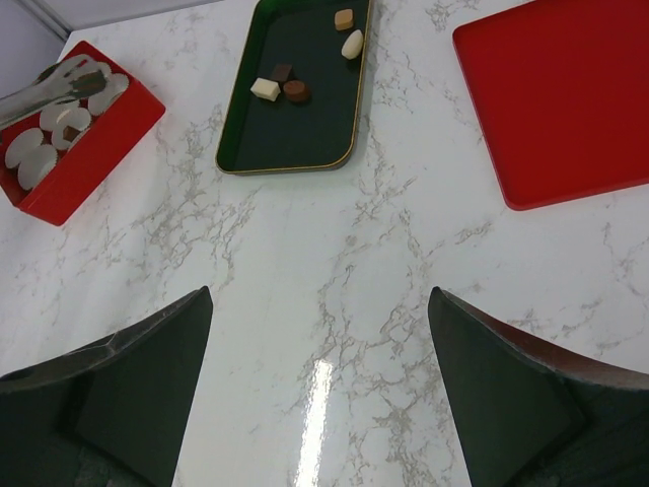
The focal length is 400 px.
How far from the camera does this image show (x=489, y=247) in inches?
14.71

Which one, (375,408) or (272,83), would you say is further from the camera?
(272,83)

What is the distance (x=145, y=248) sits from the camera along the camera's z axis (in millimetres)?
518

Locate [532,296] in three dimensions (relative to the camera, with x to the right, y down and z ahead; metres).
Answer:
(0.185, 0.046, 0.346)

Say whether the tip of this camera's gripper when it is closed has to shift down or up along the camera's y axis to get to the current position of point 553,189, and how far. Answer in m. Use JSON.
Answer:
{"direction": "up", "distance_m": 0.073}

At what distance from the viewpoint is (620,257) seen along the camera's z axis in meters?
0.335

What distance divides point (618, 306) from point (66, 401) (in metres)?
0.385

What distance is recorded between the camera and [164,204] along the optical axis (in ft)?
1.754

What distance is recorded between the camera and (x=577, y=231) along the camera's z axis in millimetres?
353

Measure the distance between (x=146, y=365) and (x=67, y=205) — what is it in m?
0.593

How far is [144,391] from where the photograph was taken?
0.095 metres

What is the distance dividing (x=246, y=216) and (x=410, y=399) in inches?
10.80

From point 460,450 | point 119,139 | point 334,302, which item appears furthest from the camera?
point 119,139

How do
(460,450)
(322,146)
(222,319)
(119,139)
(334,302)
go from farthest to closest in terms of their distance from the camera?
(119,139) > (322,146) > (222,319) > (334,302) > (460,450)

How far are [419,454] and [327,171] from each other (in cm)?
30.4

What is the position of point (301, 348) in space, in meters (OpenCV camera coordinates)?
(-0.021, 0.104, 0.399)

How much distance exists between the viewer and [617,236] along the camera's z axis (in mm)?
341

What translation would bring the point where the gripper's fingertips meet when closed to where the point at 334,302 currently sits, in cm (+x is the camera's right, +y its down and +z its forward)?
(1.3, 3.9, 25.6)

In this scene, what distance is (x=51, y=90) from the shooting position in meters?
0.404

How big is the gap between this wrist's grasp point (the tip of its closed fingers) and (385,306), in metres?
0.249

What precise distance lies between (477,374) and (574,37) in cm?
46.9

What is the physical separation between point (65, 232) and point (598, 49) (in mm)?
716

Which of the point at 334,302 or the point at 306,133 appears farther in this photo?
the point at 306,133

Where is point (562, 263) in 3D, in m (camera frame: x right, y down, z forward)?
(0.212, 0.017, 0.348)

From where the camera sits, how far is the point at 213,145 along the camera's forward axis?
545 mm

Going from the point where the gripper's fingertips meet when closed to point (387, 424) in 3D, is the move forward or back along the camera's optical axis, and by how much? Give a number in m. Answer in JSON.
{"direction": "forward", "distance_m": 0.199}

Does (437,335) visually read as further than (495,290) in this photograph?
No
